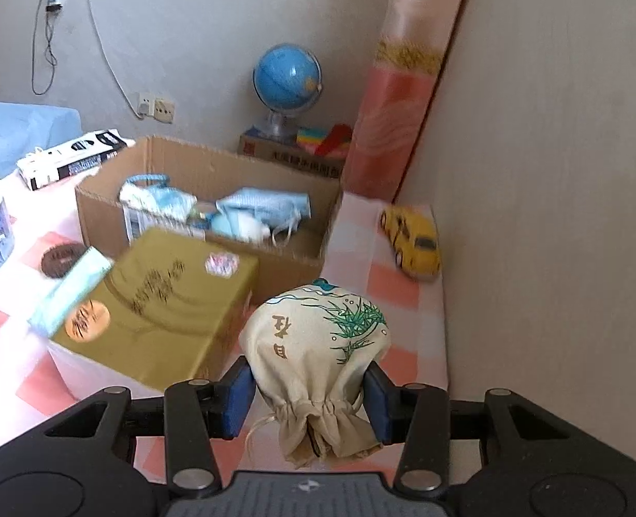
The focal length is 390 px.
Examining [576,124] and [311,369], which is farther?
[576,124]

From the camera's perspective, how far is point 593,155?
7.29 inches

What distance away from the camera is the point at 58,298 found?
240mm

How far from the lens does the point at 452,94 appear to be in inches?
24.50

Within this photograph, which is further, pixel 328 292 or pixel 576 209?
pixel 576 209

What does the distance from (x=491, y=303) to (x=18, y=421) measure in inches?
14.16

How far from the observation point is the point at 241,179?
0.40 m

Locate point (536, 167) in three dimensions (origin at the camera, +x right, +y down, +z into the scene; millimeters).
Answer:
(170, -73, 261)

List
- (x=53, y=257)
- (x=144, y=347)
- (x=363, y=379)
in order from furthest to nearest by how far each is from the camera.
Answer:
(x=53, y=257)
(x=144, y=347)
(x=363, y=379)

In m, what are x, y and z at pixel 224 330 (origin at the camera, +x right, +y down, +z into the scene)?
(-0.057, 0.044, 0.229)

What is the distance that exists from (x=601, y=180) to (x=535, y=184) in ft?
0.28

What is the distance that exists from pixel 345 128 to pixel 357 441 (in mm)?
1229

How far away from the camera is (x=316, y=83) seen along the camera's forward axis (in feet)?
3.43

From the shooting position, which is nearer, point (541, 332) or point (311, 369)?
point (311, 369)

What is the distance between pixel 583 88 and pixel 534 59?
118 millimetres

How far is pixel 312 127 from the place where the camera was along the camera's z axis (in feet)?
4.14

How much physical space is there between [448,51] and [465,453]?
821 mm

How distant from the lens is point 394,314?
355mm

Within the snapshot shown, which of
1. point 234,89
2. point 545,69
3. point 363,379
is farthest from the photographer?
point 234,89

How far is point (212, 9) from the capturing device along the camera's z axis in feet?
3.51

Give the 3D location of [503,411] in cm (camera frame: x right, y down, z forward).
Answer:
(4.2, 3.4, 7.6)

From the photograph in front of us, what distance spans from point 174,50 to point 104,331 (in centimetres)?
131.1

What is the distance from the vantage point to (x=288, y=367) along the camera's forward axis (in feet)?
0.40
